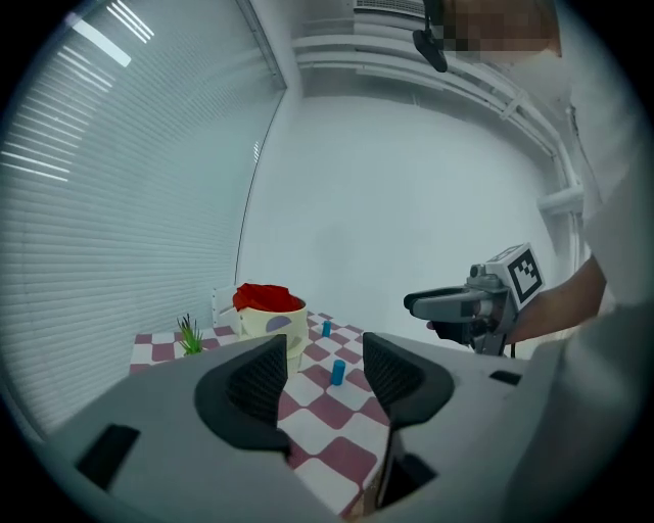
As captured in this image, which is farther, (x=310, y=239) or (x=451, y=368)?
(x=310, y=239)

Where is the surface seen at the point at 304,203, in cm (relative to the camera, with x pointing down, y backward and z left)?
(-41.0, -103.5, 16.7)

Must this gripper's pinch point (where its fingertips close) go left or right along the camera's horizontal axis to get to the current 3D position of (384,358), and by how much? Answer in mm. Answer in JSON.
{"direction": "right", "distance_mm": 22}

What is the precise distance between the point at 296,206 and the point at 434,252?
3.117 ft

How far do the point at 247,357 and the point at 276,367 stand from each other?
26 mm

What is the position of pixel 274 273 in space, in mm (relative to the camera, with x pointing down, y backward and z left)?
(80, -1075, 384)

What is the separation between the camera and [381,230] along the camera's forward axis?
891 millimetres

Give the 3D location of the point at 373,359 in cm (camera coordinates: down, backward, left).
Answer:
(5.9, -8.3, -2.8)

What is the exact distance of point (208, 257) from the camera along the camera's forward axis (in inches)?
25.16

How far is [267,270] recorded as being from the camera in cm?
108.7

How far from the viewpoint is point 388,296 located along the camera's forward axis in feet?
2.88

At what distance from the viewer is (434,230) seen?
2.653 ft

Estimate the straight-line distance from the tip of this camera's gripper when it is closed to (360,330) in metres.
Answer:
0.66

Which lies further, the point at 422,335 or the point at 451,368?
the point at 422,335

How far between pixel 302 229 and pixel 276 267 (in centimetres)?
32.9

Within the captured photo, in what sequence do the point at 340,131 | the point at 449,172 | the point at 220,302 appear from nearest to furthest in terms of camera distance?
the point at 220,302 → the point at 449,172 → the point at 340,131

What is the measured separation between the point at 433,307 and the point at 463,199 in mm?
1055

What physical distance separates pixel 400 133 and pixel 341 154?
0.46m

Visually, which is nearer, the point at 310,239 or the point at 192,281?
the point at 192,281

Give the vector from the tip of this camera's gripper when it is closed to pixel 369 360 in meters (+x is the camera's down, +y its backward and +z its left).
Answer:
(0.010, 0.022, -0.019)

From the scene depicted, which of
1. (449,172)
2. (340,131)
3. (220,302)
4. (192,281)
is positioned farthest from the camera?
(340,131)

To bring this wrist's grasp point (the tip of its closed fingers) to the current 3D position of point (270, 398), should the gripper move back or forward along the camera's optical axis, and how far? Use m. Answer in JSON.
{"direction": "back", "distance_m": 0.041}

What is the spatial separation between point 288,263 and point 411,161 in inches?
42.57

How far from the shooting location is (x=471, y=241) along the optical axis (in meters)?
0.75

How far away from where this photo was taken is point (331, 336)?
23.49 inches

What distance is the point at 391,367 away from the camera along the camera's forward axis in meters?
0.06

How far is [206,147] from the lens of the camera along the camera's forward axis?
1.552ft
